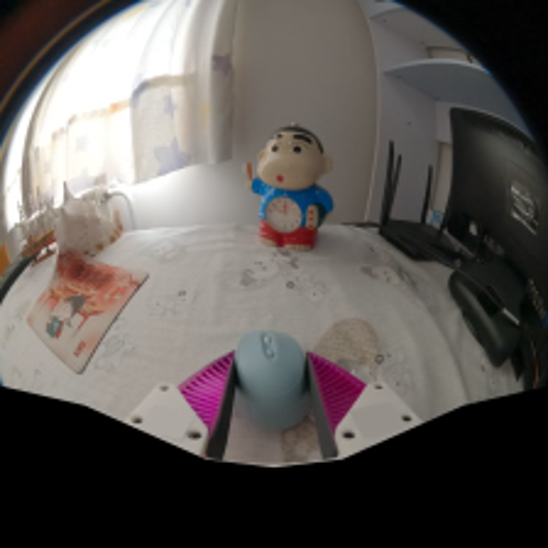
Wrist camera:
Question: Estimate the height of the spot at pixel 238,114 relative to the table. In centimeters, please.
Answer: 27.5 cm.

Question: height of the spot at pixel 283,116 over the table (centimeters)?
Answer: 26.9 cm.

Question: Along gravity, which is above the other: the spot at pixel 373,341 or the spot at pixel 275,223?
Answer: The spot at pixel 275,223.

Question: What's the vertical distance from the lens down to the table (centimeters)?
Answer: 18.7 cm.

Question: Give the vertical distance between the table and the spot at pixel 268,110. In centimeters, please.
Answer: 28.9 cm.

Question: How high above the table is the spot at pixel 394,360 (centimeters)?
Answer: 0.0 cm.

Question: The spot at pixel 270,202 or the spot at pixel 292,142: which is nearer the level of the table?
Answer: The spot at pixel 270,202.

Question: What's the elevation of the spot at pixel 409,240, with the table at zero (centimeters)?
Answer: 2.6 cm.

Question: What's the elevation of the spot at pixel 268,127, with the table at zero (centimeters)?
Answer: 23.0 cm.

